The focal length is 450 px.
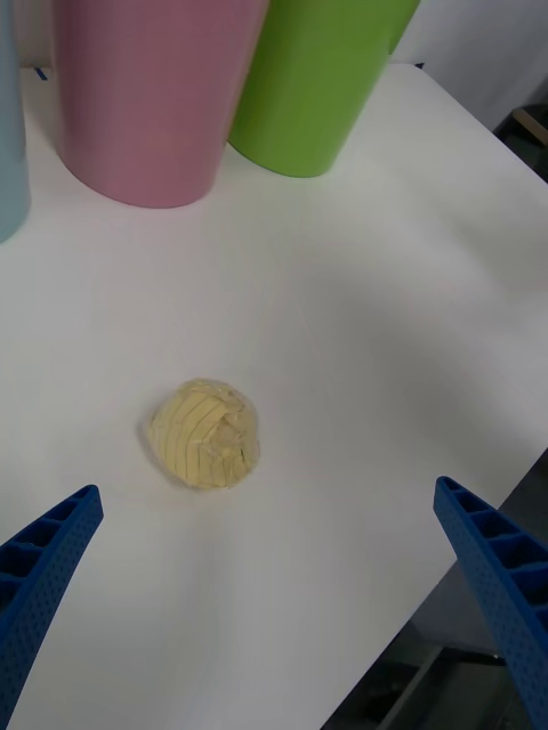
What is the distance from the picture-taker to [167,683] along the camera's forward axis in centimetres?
23.3

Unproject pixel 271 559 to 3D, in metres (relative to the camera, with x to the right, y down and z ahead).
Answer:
(-0.001, 0.122, 0.283)

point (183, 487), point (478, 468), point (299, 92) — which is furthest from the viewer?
point (299, 92)

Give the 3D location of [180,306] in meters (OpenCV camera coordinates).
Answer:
(-0.074, -0.050, 0.365)

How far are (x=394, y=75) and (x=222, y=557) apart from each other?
2.739 feet

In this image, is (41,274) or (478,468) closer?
(41,274)

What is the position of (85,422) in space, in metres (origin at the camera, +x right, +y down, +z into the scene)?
(-0.121, 0.036, 0.289)

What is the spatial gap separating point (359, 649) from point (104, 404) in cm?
22.6

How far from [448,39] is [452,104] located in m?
0.153

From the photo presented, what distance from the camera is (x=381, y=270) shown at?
0.477 metres

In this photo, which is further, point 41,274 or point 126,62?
point 41,274

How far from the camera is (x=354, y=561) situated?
30.2cm

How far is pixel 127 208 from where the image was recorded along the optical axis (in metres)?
0.403

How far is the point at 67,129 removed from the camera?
372mm

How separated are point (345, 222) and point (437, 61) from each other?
2.058 feet

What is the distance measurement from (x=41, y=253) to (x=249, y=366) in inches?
7.29

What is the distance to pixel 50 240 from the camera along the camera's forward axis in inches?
14.11

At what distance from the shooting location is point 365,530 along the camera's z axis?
1.037 feet

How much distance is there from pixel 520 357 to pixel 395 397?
0.186 meters

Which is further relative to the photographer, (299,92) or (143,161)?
(299,92)

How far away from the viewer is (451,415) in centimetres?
40.0

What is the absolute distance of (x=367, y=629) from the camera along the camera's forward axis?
28.4 cm

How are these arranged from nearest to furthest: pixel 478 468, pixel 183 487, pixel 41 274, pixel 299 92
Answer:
pixel 183 487, pixel 41 274, pixel 478 468, pixel 299 92
